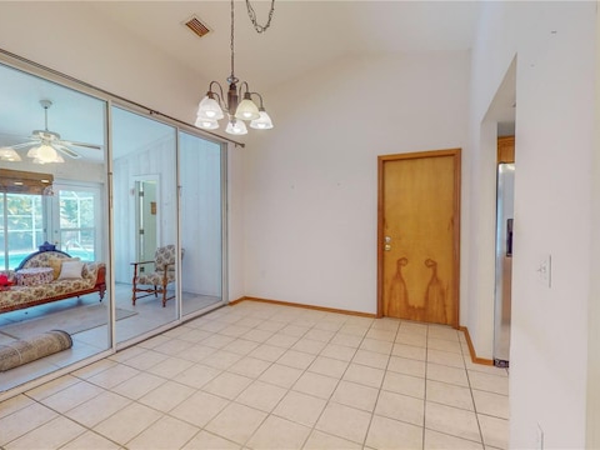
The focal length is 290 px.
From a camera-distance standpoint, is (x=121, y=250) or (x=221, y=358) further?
(x=121, y=250)

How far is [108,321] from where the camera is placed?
269 centimetres

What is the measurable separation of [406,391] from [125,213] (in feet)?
11.4

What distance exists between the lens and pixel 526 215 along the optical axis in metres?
1.36

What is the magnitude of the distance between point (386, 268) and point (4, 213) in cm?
379

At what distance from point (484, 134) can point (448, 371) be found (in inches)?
81.5

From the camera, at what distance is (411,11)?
2.86 m

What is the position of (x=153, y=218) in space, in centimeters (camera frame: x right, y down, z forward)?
(-204, -9, 391)

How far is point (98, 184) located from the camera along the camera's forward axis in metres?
2.64

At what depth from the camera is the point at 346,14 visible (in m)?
3.02

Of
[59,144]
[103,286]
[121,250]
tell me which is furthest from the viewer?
[121,250]

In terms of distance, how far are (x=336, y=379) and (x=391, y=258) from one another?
180cm

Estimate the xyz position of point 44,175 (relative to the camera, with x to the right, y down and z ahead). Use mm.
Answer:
(-2256, -434, 2453)

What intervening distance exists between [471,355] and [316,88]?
3.59m

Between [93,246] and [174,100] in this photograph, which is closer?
[93,246]

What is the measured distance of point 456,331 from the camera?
3.36 m

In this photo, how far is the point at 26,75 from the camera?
2106 mm

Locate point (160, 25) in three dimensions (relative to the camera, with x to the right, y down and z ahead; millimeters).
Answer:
(-1372, -1951, 2782)

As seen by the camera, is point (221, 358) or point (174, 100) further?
point (174, 100)

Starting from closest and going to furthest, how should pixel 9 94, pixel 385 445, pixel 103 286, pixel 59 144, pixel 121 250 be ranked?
1. pixel 385 445
2. pixel 9 94
3. pixel 59 144
4. pixel 103 286
5. pixel 121 250

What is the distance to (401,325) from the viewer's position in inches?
139

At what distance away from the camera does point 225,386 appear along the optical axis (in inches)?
86.8

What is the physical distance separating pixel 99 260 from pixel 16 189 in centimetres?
87
